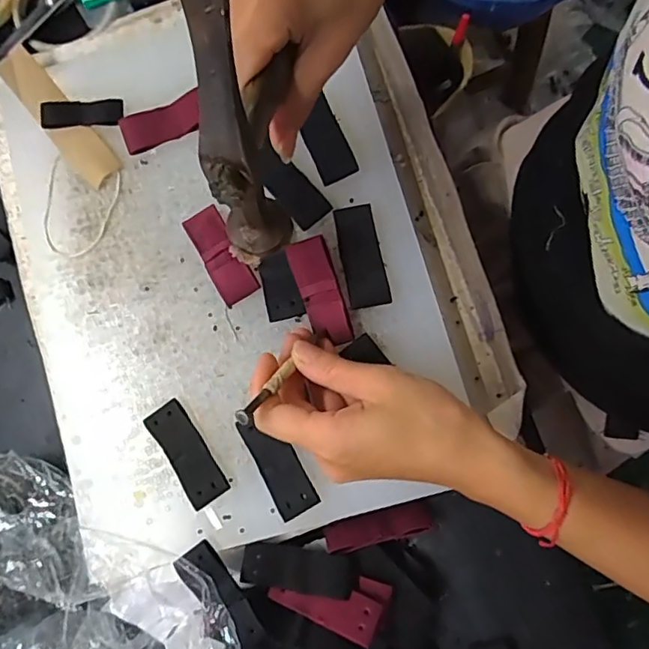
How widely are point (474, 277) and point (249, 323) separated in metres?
0.15

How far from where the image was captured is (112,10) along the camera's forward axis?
438mm

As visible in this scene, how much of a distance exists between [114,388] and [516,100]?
995mm

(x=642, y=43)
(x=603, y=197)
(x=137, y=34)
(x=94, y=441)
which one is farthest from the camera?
(x=137, y=34)

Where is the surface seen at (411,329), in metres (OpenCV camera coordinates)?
(0.055, 0.003, 0.341)

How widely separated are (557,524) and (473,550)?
0.11 m

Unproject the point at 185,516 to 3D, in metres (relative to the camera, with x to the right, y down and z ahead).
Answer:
(-0.087, 0.121, 0.338)

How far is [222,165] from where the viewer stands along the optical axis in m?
0.23

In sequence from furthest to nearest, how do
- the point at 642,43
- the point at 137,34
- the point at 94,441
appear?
the point at 137,34
the point at 94,441
the point at 642,43

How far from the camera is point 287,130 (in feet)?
0.92

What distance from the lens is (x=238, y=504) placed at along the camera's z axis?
336 millimetres

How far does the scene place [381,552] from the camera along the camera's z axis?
351mm

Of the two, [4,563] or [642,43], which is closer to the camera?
[642,43]

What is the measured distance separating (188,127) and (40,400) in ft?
0.76

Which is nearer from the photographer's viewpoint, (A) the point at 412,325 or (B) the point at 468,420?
(B) the point at 468,420

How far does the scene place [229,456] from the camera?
0.34 metres

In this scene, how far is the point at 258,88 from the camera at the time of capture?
254 mm

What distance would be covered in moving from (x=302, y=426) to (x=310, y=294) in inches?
3.85

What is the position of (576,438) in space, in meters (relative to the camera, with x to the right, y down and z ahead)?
(0.224, 0.101, 0.477)

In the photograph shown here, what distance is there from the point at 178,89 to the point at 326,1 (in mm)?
168

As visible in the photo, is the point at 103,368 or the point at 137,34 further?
the point at 137,34

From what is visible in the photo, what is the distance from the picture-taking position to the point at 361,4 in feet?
0.84

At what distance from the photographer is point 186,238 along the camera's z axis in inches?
14.37
